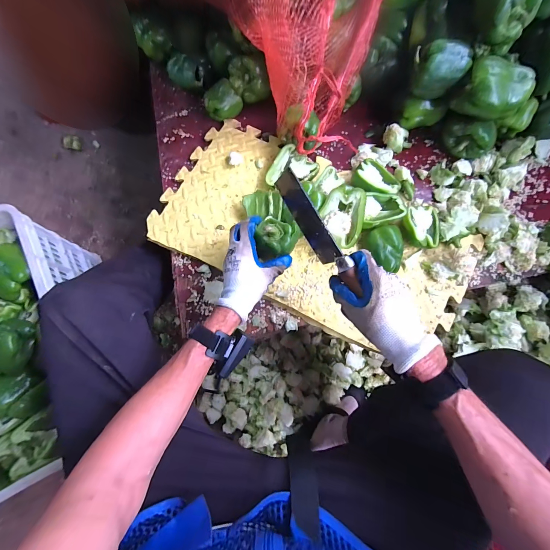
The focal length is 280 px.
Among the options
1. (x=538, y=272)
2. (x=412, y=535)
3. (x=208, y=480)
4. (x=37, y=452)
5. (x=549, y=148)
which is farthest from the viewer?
(x=549, y=148)

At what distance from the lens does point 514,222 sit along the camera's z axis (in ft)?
1.656

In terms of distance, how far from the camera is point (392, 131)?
1.808 feet

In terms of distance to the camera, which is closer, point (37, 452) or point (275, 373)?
point (37, 452)

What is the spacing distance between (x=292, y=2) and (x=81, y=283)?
0.502 m

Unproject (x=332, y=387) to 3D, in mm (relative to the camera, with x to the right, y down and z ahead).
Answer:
(138, 271, 668)

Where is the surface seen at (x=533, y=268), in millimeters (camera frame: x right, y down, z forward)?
(479, -12, 514)

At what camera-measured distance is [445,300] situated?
0.490 m

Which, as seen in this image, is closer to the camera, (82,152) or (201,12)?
(201,12)

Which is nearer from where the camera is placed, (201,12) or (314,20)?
(314,20)

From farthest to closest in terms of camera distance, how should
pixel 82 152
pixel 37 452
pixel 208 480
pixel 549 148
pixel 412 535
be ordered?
pixel 82 152 > pixel 549 148 > pixel 37 452 > pixel 208 480 > pixel 412 535

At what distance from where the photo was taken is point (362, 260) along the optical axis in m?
0.332

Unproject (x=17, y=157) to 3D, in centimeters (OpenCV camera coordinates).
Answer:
(-89.1, -40.5, 95.8)

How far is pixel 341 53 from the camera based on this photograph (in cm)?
50.5

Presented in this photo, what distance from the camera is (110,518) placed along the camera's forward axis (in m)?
0.239

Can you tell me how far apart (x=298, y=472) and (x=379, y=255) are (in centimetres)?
35.0

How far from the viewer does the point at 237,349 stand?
1.336ft

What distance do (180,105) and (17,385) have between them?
661mm

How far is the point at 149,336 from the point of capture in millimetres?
452

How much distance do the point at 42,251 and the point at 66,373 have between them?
0.356m

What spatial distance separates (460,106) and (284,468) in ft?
2.165

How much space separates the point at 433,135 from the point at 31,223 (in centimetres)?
87.2

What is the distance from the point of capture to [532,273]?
519 mm
